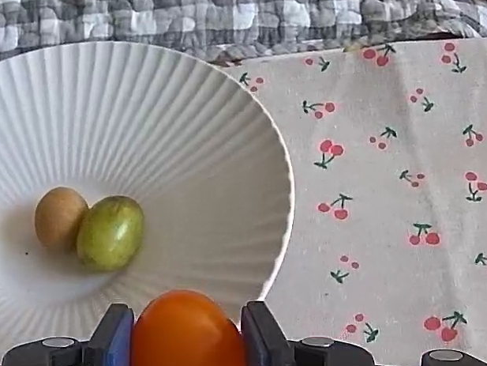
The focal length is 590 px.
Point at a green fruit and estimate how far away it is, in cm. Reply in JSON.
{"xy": [111, 229], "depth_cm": 25.5}
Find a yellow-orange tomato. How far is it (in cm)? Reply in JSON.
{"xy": [186, 347], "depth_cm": 12.9}
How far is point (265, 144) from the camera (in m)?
0.26
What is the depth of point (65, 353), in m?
0.10
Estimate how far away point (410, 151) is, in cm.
29.3
